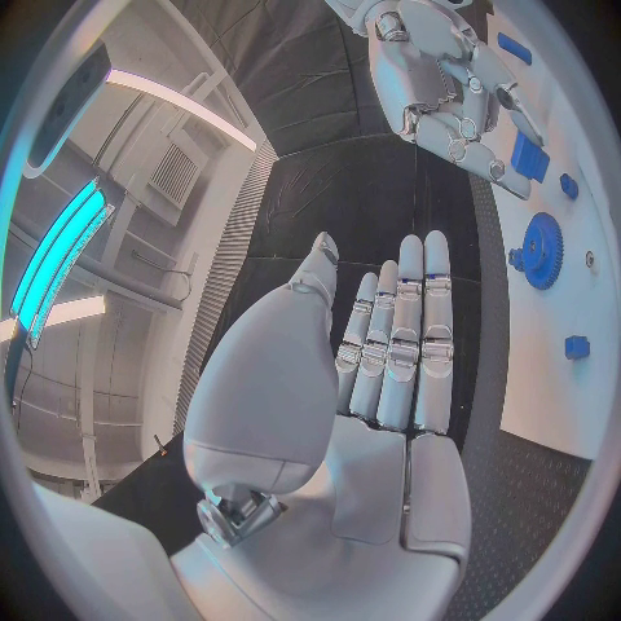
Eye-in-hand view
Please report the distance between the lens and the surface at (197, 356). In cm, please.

The camera is 113.8cm from the surface at (197, 356).

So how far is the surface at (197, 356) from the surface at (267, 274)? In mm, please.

Best guess: 767mm.

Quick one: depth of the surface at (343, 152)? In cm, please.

Looks like 94.7cm.

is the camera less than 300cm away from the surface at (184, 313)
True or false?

true

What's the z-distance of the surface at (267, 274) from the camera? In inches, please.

Roughly 38.3in from the viewpoint.

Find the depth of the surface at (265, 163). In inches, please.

Its depth is about 51.5in.

